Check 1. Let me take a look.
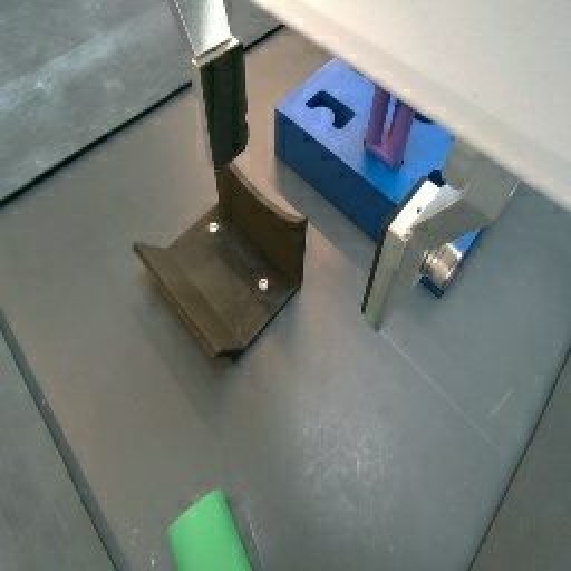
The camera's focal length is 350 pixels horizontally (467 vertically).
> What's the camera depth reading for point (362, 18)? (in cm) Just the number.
7.5
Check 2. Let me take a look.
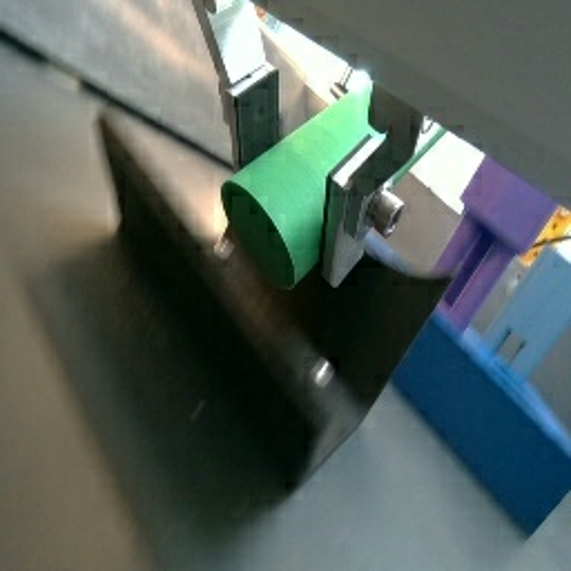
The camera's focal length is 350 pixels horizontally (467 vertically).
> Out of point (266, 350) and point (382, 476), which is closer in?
point (266, 350)
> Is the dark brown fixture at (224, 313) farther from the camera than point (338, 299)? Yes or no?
No.
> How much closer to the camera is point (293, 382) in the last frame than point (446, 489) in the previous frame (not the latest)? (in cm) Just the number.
17.0
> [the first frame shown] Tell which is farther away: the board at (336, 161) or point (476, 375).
board at (336, 161)
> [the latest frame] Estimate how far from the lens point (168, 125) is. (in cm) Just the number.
35.8
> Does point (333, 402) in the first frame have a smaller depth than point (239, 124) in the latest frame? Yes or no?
No.
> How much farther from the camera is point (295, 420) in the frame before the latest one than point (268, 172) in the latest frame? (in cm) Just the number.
16.1
